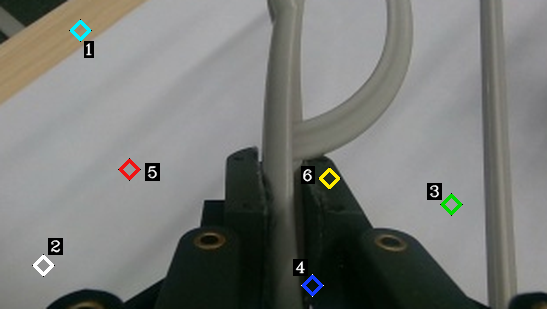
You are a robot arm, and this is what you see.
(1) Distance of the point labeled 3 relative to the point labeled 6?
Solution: 233 mm
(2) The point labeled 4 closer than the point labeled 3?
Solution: yes
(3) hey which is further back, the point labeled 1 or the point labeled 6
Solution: the point labeled 1
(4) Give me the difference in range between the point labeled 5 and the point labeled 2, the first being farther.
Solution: 39 mm
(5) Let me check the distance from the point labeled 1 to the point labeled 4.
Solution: 422 mm
